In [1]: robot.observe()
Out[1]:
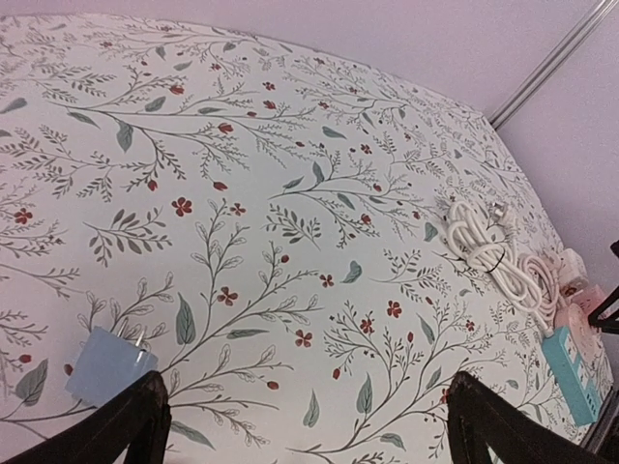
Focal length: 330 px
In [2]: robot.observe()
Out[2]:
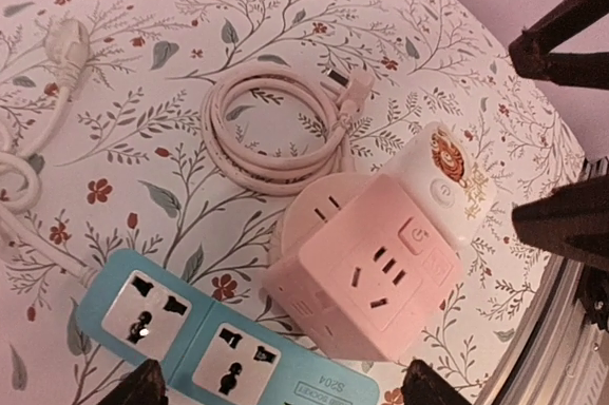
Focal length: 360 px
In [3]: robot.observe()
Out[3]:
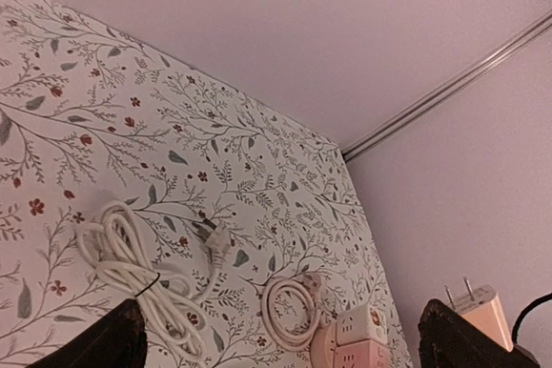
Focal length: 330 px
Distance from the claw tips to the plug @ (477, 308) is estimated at one hundred twenty-five millimetres.
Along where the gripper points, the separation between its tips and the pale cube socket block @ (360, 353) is one hundred sixty-eight millimetres.
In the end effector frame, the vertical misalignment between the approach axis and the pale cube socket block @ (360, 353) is three hundred ten millimetres down.
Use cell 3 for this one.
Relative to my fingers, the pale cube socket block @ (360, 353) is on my right.
